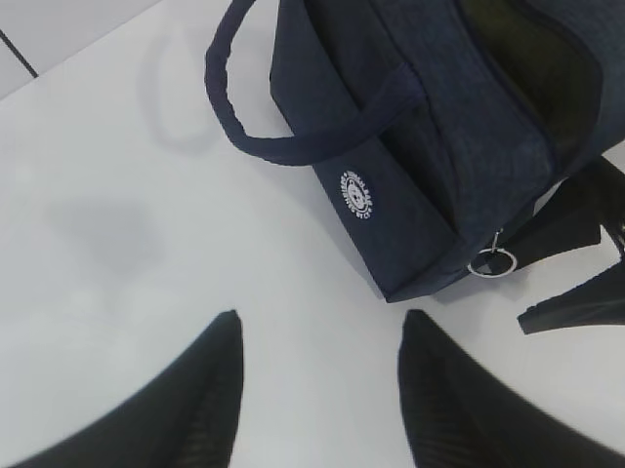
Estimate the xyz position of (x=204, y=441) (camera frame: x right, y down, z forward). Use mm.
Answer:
(-19, 39, 85)

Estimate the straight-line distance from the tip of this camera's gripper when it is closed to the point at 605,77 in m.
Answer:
0.136

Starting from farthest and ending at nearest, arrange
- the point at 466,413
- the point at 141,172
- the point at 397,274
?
the point at 141,172, the point at 397,274, the point at 466,413

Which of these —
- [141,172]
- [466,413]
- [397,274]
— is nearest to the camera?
[466,413]

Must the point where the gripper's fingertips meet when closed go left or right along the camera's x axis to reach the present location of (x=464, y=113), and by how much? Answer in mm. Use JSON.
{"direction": "right", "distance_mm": 55}

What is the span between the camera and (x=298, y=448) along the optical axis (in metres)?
0.314

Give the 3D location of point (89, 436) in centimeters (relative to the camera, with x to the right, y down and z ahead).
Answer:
(-3.2, 3.1, 6.9)

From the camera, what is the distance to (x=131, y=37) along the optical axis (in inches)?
17.38

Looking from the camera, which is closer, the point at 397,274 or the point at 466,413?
the point at 466,413

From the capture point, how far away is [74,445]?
0.067 metres

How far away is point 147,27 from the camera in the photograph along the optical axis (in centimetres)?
44.5

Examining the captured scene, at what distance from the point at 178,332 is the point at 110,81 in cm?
23.2

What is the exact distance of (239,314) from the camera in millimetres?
347

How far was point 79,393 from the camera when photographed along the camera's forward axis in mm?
329

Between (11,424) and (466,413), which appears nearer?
(466,413)

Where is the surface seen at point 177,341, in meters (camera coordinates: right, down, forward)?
(-0.096, 0.088, 0.341)

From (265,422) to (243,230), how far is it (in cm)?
13.8

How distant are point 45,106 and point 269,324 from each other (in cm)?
27.1

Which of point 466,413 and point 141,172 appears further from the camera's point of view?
point 141,172

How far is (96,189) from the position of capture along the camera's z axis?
15.17 inches

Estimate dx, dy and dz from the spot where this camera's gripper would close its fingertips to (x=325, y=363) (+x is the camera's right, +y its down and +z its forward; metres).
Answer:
(0.007, 0.069, 0.213)

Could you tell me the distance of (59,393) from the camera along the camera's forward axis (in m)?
0.329

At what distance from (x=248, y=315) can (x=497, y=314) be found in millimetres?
179

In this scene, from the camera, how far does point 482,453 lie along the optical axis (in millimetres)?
65

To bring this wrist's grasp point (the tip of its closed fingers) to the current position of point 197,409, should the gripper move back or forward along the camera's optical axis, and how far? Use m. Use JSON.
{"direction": "back", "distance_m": 0.040}

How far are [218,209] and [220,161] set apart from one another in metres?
0.042

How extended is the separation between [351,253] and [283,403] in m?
0.115
